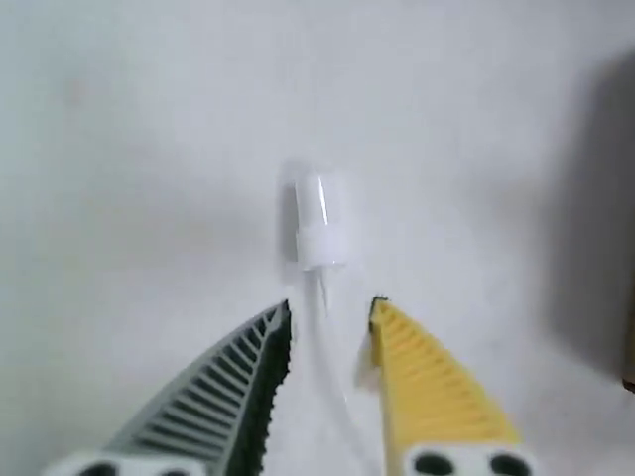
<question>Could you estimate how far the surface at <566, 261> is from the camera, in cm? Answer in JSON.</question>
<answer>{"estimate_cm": 19.8}</answer>
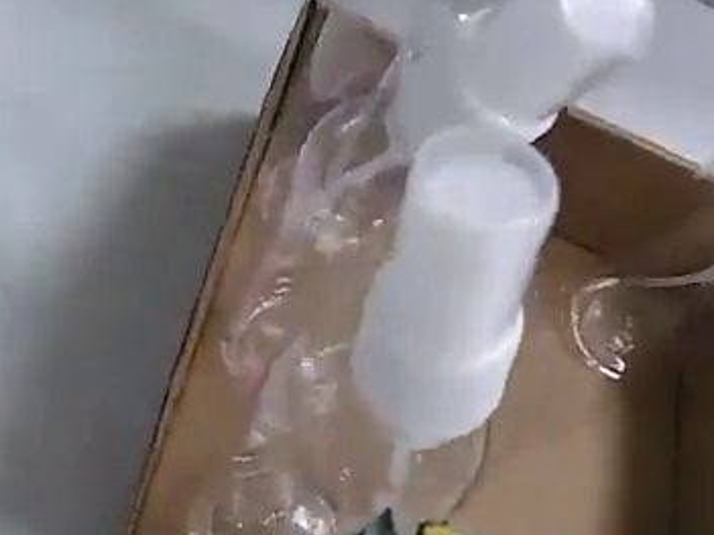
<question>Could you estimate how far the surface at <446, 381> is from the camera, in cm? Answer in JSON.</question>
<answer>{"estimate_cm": 12.7}</answer>
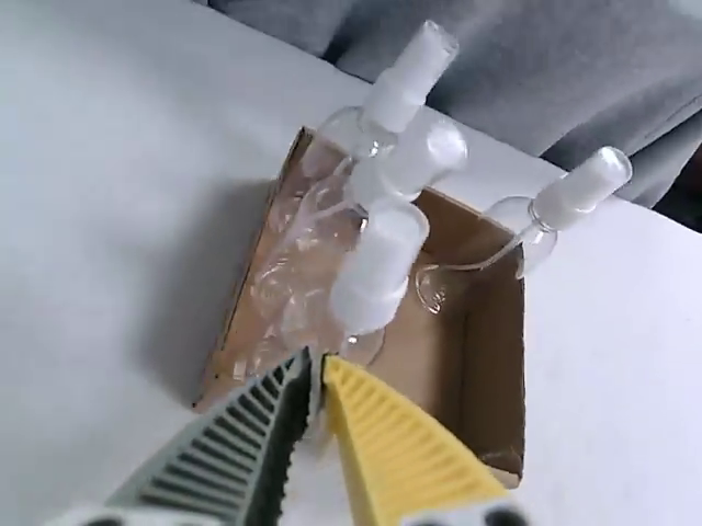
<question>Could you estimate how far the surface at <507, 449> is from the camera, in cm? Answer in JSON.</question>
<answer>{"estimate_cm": 25.3}</answer>
